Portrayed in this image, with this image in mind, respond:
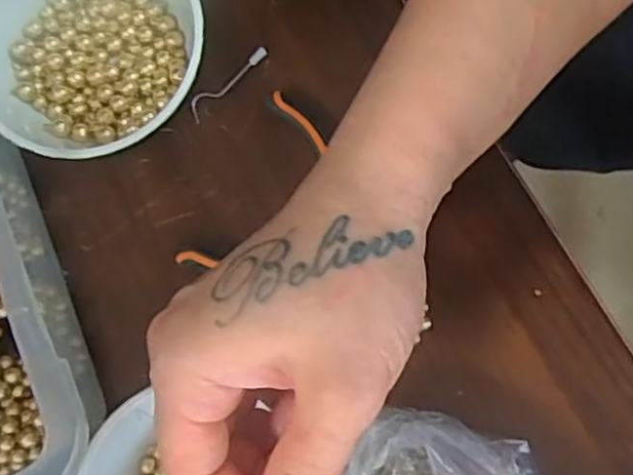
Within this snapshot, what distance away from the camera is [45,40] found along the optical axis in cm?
36.4

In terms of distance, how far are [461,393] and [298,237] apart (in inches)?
6.72

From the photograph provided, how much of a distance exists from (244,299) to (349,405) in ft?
0.13

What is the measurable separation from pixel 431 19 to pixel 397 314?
9.4 centimetres

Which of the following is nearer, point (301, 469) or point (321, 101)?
point (301, 469)

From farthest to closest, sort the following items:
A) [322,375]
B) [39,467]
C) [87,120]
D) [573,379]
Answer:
[87,120] > [573,379] > [39,467] > [322,375]

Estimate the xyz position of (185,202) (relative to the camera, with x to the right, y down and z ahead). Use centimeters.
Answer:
(-6.8, -1.8, 36.2)

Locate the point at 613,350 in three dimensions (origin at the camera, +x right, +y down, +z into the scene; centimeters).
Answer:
(14.1, 5.4, 32.9)

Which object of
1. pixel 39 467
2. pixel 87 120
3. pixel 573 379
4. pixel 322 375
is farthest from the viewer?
pixel 87 120

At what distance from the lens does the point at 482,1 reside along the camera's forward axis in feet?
0.71

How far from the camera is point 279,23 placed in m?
0.37

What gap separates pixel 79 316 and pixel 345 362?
0.22 metres

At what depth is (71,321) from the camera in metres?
0.35

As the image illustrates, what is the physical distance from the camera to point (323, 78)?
0.36m

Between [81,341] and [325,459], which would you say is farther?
[81,341]

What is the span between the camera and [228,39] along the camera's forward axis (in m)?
0.37

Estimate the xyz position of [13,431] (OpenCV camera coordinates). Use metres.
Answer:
(-0.141, 0.090, 0.331)

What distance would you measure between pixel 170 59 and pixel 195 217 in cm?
8.4

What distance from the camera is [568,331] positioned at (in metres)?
0.33

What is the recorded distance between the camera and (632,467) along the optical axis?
1.056ft

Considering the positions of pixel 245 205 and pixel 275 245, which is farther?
pixel 245 205

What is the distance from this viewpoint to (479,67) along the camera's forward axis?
0.21m

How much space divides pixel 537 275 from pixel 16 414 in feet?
0.84
